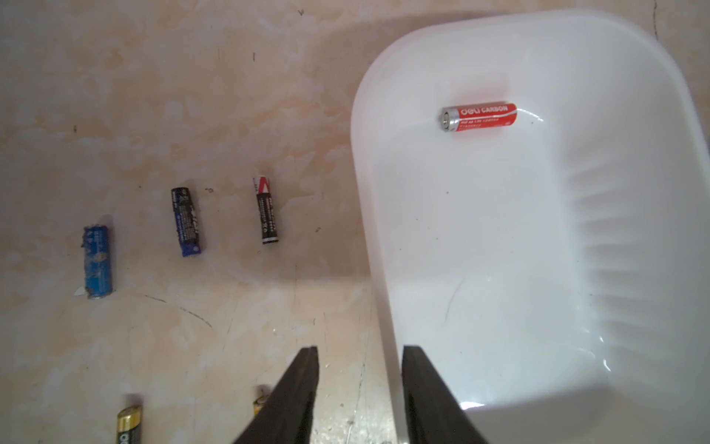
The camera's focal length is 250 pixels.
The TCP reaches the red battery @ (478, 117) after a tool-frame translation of 8.0 cm to the right, 7.0 cm up and 11.6 cm forward.
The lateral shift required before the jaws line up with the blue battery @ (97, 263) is 16.3 cm to the left.
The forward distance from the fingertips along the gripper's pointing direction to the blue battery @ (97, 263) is 6.5 cm.
